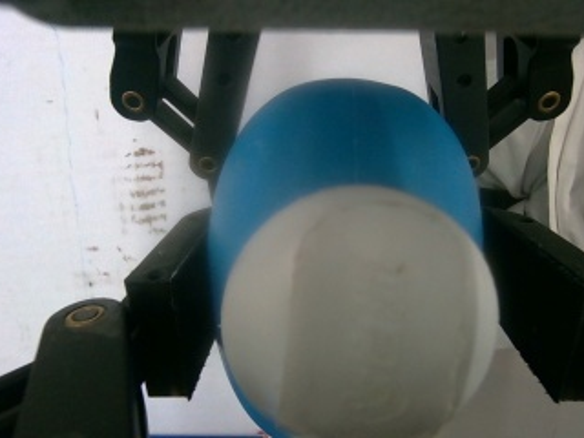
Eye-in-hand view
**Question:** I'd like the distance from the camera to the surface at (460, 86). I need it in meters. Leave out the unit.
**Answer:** 0.073

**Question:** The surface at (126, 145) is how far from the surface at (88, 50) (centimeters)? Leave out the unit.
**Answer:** 7.9

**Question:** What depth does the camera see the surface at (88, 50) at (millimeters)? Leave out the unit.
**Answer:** 326

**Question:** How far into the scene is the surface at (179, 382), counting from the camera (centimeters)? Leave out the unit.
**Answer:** 9.3

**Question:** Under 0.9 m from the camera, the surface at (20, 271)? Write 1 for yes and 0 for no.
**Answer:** 1

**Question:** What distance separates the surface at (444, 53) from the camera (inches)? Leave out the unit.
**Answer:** 2.7

